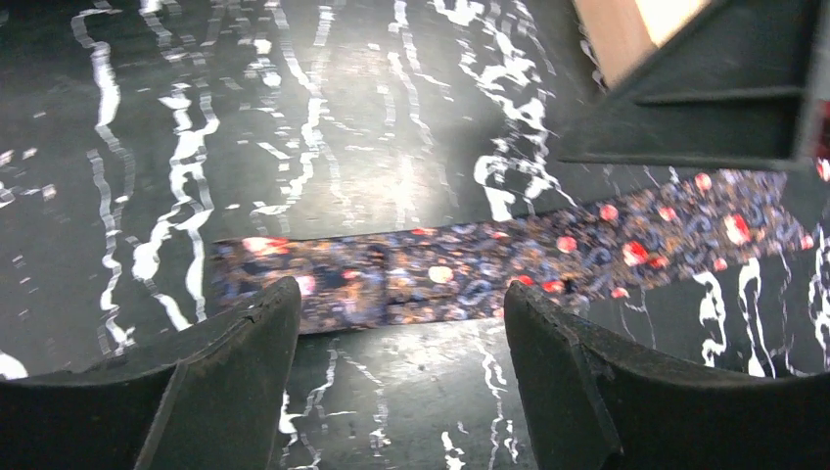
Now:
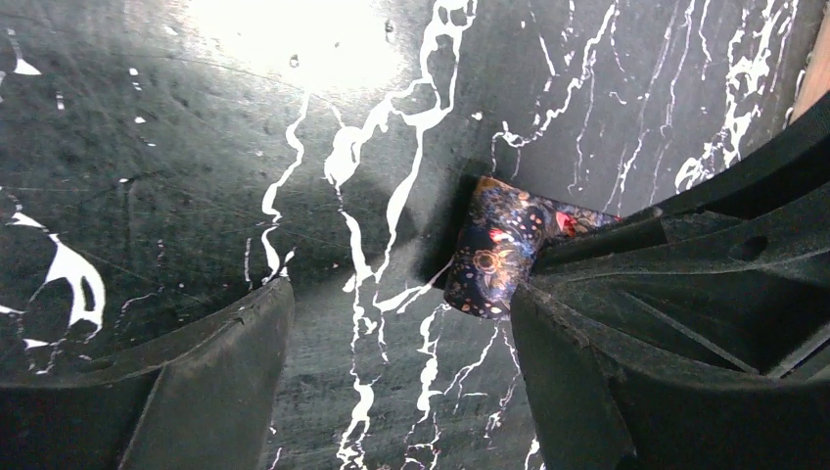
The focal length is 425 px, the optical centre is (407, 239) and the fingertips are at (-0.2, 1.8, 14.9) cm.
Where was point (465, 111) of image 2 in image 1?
[223, 206]
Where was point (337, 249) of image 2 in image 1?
[161, 318]
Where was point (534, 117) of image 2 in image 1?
[281, 189]
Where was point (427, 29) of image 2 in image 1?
[171, 174]
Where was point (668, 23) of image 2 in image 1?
[376, 83]
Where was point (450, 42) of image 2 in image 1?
[192, 174]
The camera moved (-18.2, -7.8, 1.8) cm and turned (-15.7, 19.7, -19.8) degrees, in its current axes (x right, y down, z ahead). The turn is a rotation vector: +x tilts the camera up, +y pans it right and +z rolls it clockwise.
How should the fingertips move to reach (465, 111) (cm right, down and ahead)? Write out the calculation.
In image 1: (223, 206)
Lens distortion: small
With the camera's turn undone = (223, 206) rotated by (15.7, -19.7, 19.8) degrees = (37, -58)
Parallax in x = 37 - 465 = -428 px
Pixels from centre = 37 - 407 = -370 px
Depth = (focal length · move right - pixels from centre · move ahead) / parallax = (425 · (-18.2) - (-370) · 1.8) / (-428) = (-7735 - (-666)) / (-428) = -7069 / (-428) = 16.5 cm
Right of the camera = (x - centre x) · depth / focal length = (465 - 407) · 16.5 / 425 = 2.3 cm
Down from the camera = (y - centre y) · depth / focal length = (111 - 239) · 16.5 / 425 = -5.0 cm
Offset = (right, down, depth) - fingertips = (2.3, -5.0, 16.5) - (-0.2, 1.8, 14.9) = (2.5, -6.8, 1.6) cm
Would the fingertips close on that exact spot? no
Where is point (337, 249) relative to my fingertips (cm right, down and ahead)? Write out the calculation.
In image 1: (161, 318)
Lens distortion: small
With the camera's turn undone = (161, 318) rotated by (15.7, -19.7, 19.8) degrees = (-96, 56)
Parallax in x = -96 - 337 = -433 px
Pixels from centre = -96 - 407 = -503 px
Depth = (focal length · move right - pixels from centre · move ahead) / parallax = (425 · (-18.2) - (-503) · 1.8) / (-433) = (-7735 - (-905.4)) / (-433) = -6829.6 / (-433) = 15.8 cm
Right of the camera = (x - centre x) · depth / focal length = (337 - 407) · 15.8 / 425 = -2.6 cm
Down from the camera = (y - centre y) · depth / focal length = (249 - 239) · 15.8 / 425 = 0.4 cm
Offset = (right, down, depth) - fingertips = (-2.6, 0.4, 15.8) - (-0.2, 1.8, 14.9) = (-2.4, -1.4, 0.9) cm
Would the fingertips close on that exact spot? no
